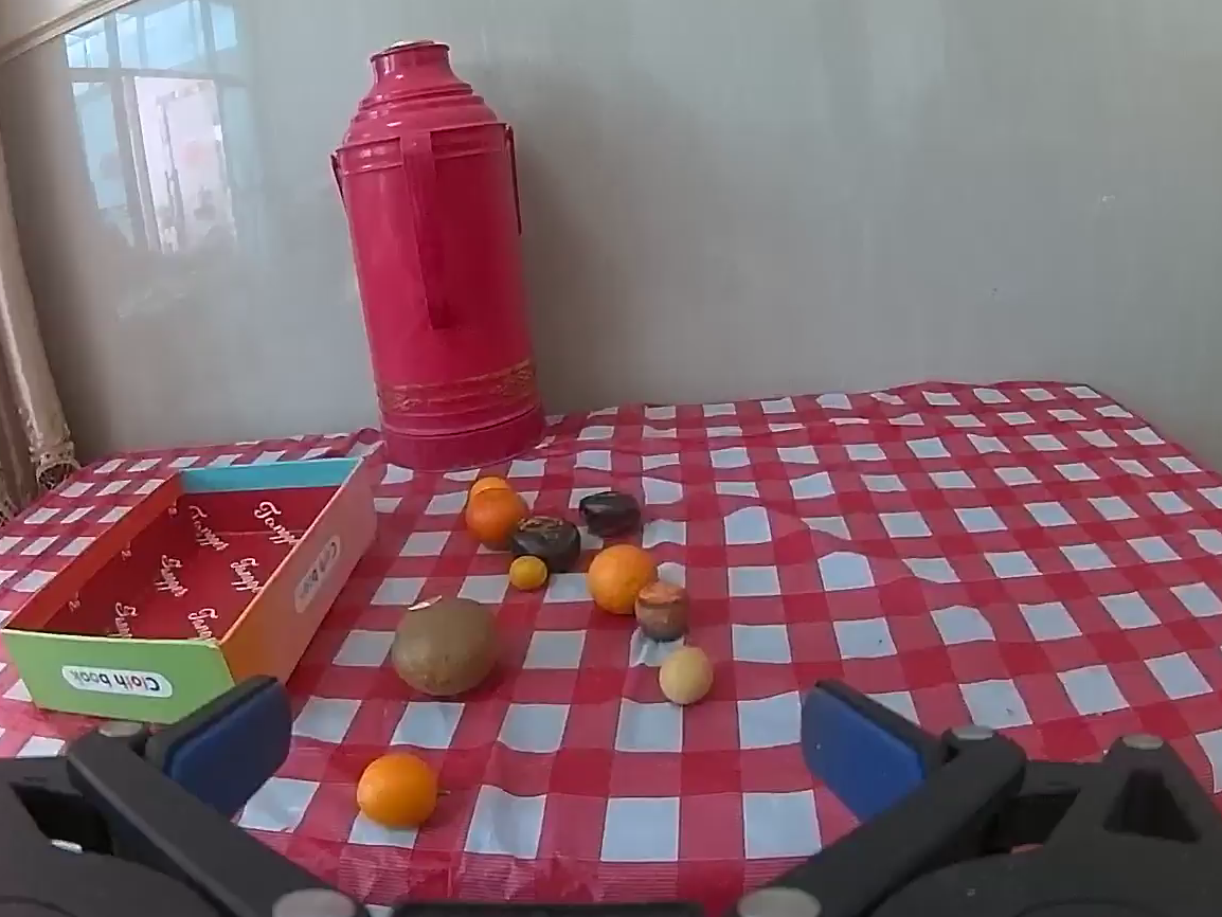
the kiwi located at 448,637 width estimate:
0.05 m
